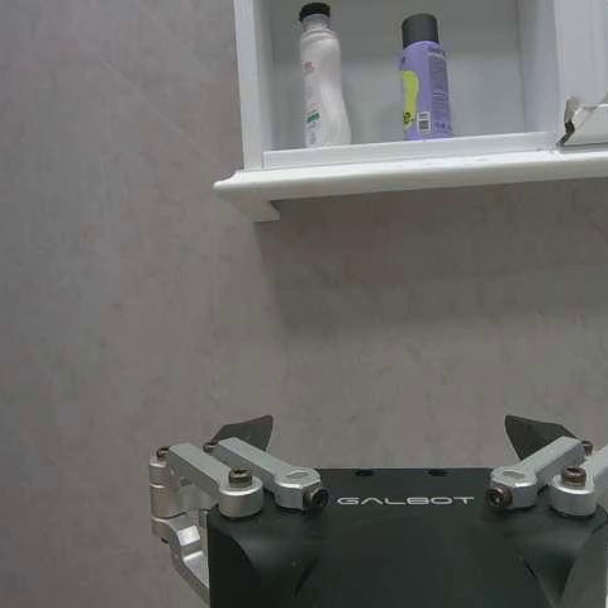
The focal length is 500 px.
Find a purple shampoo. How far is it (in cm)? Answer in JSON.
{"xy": [422, 79], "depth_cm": 44.7}
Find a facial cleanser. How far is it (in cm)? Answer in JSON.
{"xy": [321, 79], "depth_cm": 46.6}
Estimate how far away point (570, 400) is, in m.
0.53
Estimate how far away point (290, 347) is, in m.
0.54
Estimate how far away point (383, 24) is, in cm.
53.5
